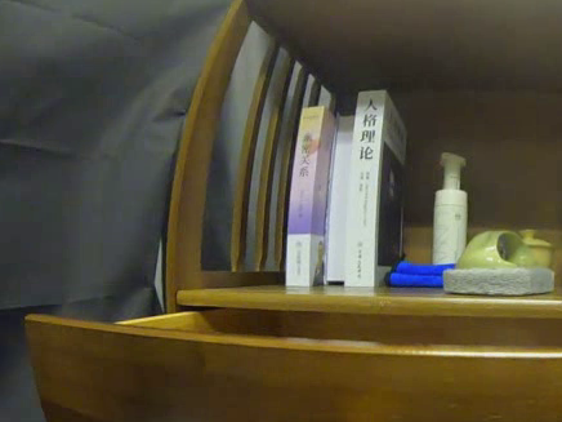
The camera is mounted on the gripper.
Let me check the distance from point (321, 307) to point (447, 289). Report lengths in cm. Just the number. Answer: 10.3
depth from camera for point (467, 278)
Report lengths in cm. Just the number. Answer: 28.8
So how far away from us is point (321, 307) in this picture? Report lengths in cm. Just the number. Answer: 29.6
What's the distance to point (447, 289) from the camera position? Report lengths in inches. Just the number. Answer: 12.1
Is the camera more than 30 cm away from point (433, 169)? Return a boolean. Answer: true
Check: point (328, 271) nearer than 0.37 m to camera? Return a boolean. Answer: false
